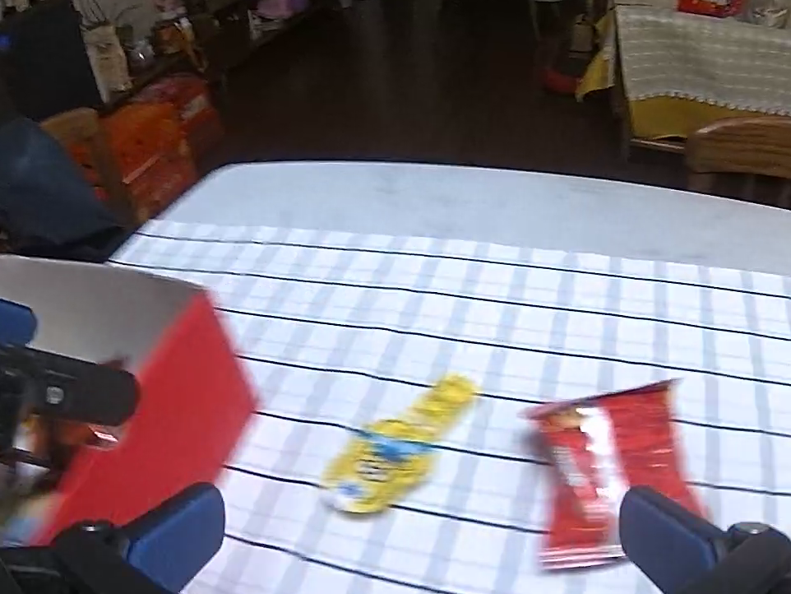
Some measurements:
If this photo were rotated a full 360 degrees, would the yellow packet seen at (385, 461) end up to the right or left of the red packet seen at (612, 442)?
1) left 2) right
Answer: 1)
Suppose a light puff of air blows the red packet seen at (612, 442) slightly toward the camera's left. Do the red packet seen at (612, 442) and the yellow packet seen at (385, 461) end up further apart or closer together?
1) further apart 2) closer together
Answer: 2)
